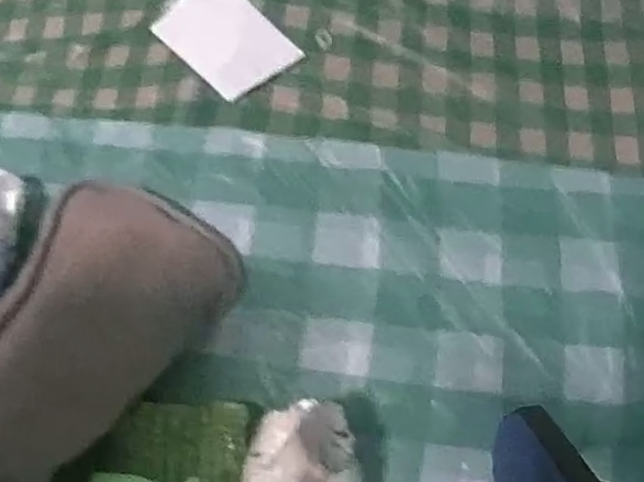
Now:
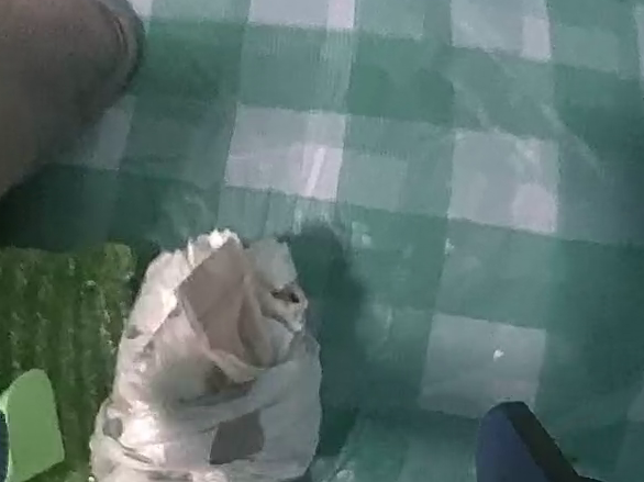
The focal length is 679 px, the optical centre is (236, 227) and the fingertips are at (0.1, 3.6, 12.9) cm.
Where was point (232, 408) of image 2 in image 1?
out of view
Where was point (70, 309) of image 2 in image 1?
[206, 442]
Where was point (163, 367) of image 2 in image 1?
[280, 471]
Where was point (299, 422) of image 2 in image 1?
out of view
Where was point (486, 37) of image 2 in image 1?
[461, 272]
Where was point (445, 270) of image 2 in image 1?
[432, 418]
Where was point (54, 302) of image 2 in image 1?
[196, 438]
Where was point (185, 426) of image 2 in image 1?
out of view
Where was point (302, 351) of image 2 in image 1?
[351, 465]
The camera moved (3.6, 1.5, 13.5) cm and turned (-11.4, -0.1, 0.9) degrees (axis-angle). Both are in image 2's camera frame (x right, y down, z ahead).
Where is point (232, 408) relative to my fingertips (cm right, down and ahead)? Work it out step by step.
Same point in image 1: out of view, so can't triangulate
Depth by eye ≈ 15.4 cm
Right of the camera = (x - centre x) × depth / focal length = (232 - 236) × 15.4 / 679 = -0.1 cm
Down from the camera = (y - centre y) × depth / focal length = (408 - 227) × 15.4 / 679 = 4.1 cm
From the fingertips = (right, down, depth) - fingertips = (-0.1, 4.1, 15.4) - (0.1, 3.6, 12.9) = (-0.2, 0.5, 2.5) cm
If I closed now, would that point be between the fingertips? no
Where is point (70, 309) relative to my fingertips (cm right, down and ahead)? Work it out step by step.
Same point in image 1: (206, 442)
Lens distortion: small
Without the rotation = (206, 442) rotated by (11.4, 0.1, -0.9) degrees = (211, 301)
Parallax in x = 211 - 70 = 141 px
Pixels from centre = 211 - 236 = -25 px
Depth = (focal length × move right - pixels from centre × move ahead) / parallax = (679 × 3.6 - (-25) × 13.5) / 141 = (2444.4 - (-337.5)) / 141 = 2781.9 / 141 = 19.7 cm
Right of the camera = (x - centre x) × depth / focal length = (70 - 236) × 19.7 / 679 = -4.8 cm
Down from the camera = (y - centre y) × depth / focal length = (309 - 227) × 19.7 / 679 = 2.4 cm
From the fingertips = (right, down, depth) - fingertips = (-4.8, 2.4, 19.7) - (0.1, 3.6, 12.9) = (-4.9, -1.2, 6.8) cm
If I closed now, would that point be between the fingertips? no
